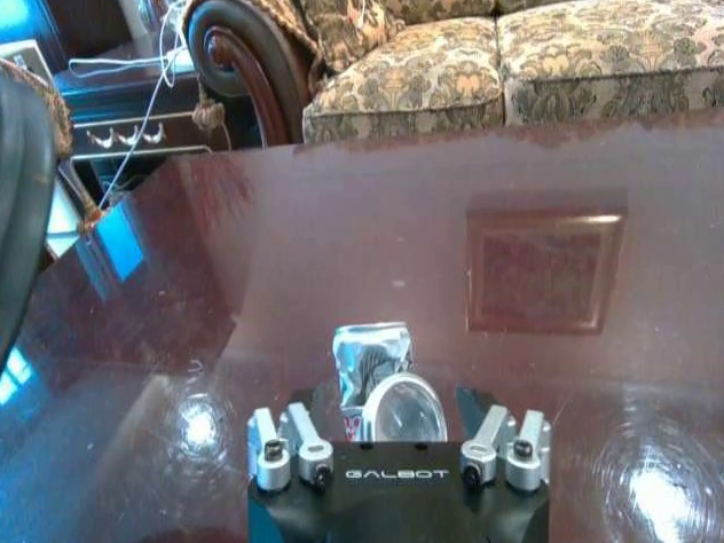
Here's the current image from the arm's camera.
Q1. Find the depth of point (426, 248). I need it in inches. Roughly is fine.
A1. 15 in.

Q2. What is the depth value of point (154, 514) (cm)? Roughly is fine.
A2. 23 cm.

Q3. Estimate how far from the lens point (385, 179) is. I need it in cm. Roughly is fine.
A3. 50 cm.

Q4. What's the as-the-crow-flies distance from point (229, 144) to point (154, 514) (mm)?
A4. 1118 mm.

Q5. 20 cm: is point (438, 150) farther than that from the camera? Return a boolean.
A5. True

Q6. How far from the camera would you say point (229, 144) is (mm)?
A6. 1223 mm.

